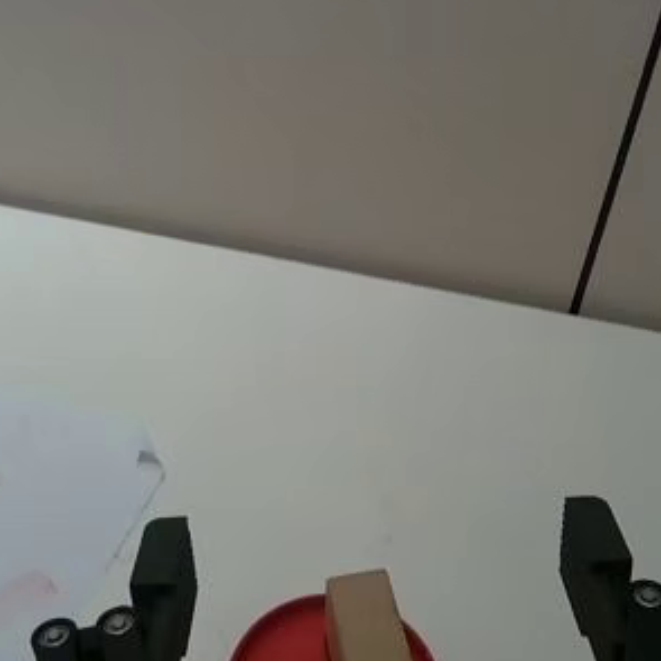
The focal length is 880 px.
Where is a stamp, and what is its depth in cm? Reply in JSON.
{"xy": [361, 646], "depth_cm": 24.9}
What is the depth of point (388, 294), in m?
0.438
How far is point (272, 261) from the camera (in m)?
0.449
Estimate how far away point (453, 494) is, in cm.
34.1
